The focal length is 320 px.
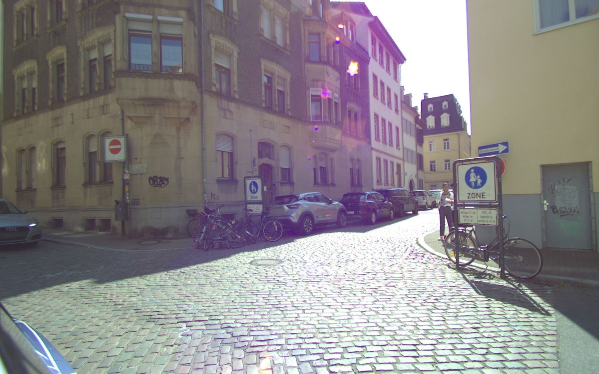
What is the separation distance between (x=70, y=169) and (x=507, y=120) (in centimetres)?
1559

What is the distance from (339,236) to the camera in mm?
11090

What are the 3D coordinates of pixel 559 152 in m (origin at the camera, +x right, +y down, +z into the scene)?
(6.11, -0.80, 7.53)

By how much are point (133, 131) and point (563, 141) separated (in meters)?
12.7

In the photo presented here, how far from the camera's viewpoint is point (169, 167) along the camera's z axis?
36.6 ft

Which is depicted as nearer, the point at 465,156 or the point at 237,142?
the point at 237,142

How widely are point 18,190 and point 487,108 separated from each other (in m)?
19.9

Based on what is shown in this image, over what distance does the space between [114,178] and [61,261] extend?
4.64m

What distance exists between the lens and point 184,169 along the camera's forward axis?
38.0 ft

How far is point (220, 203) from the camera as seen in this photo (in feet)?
42.2

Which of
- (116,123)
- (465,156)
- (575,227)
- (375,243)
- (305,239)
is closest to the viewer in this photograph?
(575,227)

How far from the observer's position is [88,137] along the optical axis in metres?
12.7

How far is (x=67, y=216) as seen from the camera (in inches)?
515

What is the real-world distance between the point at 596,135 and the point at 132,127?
13198 millimetres

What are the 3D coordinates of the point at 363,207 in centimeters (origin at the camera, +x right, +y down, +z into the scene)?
(286, 90, 1425)

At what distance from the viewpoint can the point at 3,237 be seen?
897 centimetres

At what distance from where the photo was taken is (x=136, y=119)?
35.6 feet

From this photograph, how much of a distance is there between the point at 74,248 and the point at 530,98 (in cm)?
1334

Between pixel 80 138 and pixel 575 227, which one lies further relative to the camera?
pixel 80 138

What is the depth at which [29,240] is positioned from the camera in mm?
9678

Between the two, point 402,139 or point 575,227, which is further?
point 402,139

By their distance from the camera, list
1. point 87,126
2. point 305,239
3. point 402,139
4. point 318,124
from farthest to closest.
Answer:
point 402,139, point 318,124, point 87,126, point 305,239

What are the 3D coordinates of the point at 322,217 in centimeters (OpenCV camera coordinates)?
(90, 116, 1238)
